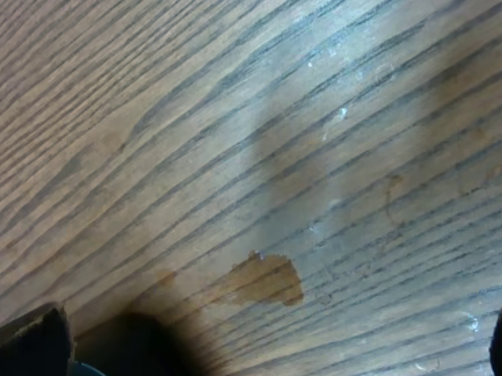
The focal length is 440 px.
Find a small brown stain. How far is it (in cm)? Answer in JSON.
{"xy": [265, 280], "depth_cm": 18.8}
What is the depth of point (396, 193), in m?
0.164
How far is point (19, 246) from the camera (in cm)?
21.8
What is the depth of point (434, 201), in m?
0.162
